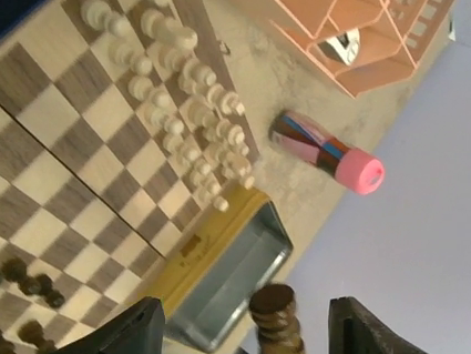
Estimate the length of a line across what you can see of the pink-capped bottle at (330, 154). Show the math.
Physical size ≈ 13.6 cm
Endpoints: (274, 120), (380, 184)
Size in pixels = √((380 − 274)² + (184 − 120)²) = 124 px
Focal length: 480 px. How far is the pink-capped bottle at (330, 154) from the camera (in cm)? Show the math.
Depth = focal length × physical size / size in pixels = 480 × 13.6 / 124 = 52.6 cm
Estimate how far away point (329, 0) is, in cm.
33.2
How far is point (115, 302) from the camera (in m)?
0.43
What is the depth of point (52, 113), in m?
0.28
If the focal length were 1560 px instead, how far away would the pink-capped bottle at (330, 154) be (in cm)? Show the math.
Depth = focal length × physical size / size in pixels = 1560 × 13.6 / 124 = 171.1 cm
